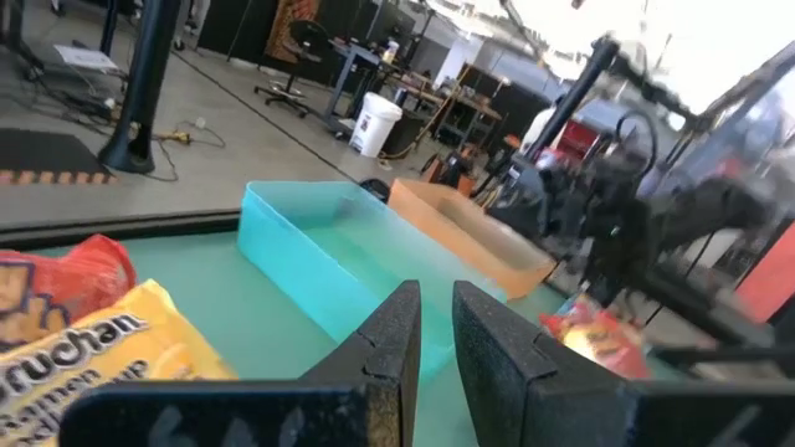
Prompt: For the yellow packet at pixel (133, 342), the stationary target, which direction must the teal bin at pixel (291, 241) be moved horizontally in the image?
Response: Left

Prompt: Is the yellow packet at pixel (133, 342) located up or down from the teal bin at pixel (291, 241), as seen in the picture?
Response: Down

Prompt: In camera depth, does carrying the teal bin at pixel (291, 241) to the yellow packet at pixel (133, 342) take it farther from the lens or closer to the lens?
Response: Closer

